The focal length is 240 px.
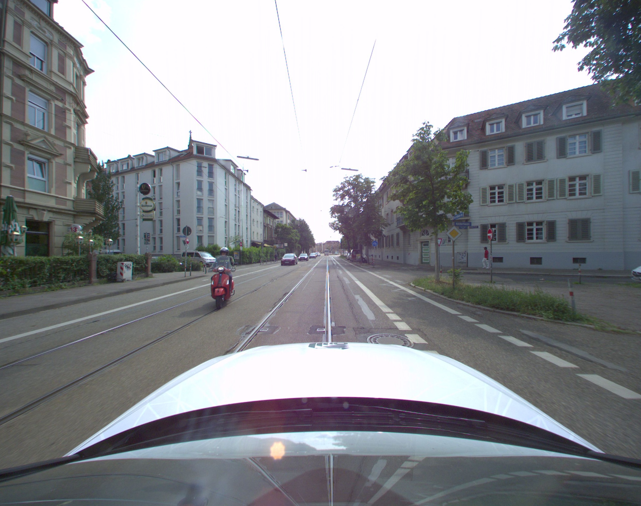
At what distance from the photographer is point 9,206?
1112 centimetres

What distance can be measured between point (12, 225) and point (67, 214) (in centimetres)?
506

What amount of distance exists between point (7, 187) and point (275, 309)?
56.4 feet

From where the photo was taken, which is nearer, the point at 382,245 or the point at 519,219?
the point at 519,219

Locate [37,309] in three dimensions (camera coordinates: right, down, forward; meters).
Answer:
(-8.34, 1.66, 6.97)

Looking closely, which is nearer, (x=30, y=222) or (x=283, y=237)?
(x=30, y=222)

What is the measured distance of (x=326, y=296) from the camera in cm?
824

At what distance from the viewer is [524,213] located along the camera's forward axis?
19938 mm

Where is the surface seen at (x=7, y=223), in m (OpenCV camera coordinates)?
(-16.74, -1.47, 12.63)

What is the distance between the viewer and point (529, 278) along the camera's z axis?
1379 cm

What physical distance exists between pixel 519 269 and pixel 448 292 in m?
15.4

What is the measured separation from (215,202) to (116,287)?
2758 cm

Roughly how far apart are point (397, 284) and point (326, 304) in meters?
5.32

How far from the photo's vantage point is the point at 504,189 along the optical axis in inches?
816

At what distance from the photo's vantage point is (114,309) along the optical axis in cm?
678

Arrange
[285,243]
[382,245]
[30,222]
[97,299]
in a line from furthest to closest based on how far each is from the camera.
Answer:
[285,243] → [382,245] → [30,222] → [97,299]

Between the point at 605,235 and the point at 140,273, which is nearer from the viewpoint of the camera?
the point at 140,273

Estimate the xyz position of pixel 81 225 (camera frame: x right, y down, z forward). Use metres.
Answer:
(-16.57, -1.74, 16.30)

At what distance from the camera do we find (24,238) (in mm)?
9762

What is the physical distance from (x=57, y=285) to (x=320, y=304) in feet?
37.0

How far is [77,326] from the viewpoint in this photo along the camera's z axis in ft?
17.2

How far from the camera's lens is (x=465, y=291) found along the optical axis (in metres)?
8.05

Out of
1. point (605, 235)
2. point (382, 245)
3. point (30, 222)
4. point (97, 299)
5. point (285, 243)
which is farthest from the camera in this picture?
point (285, 243)
